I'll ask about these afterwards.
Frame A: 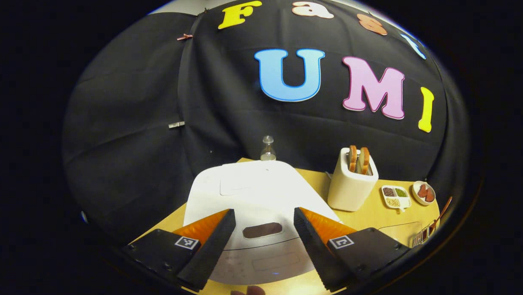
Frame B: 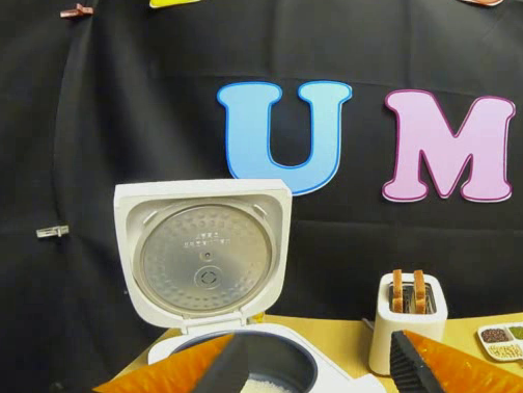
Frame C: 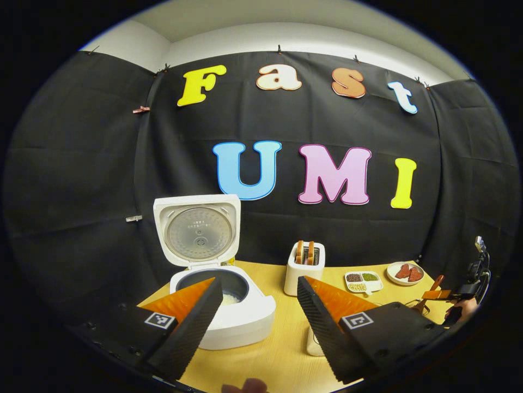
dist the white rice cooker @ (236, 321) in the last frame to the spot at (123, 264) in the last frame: 87.4 cm
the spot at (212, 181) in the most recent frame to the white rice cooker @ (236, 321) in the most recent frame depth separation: 58.6 cm
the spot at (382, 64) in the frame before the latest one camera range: 71.0 cm
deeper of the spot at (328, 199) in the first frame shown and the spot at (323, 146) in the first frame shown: The spot at (323, 146) in the first frame shown
